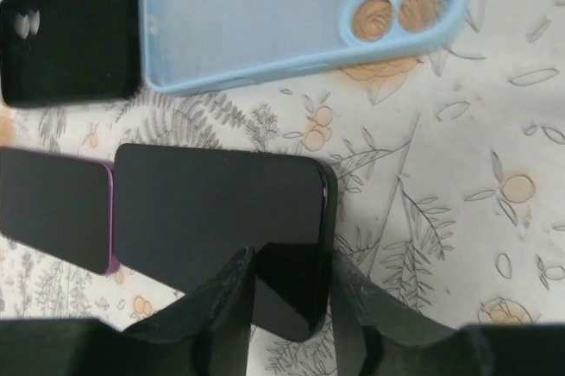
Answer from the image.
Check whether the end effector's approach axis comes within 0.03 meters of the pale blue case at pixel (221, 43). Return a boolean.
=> false
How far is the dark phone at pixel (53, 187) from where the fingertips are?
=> Estimated at 0.196 meters.
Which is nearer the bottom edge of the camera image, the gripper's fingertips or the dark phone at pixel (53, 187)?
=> The gripper's fingertips are nearer the bottom of the camera image than the dark phone at pixel (53, 187).
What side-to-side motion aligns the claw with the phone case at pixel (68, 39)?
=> About 0.145 meters to the left.
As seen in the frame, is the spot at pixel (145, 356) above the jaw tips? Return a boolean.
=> False.
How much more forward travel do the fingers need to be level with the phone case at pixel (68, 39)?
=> Close to 0.151 meters.
